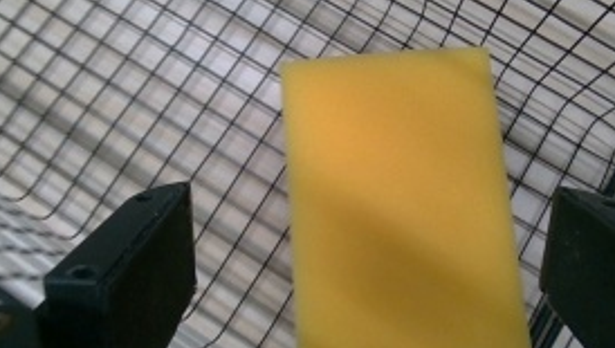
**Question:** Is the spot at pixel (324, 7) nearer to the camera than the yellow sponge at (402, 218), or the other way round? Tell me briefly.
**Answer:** I'd say the yellow sponge at (402, 218).

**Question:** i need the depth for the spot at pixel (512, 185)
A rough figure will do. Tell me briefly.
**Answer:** That's 18 centimeters.

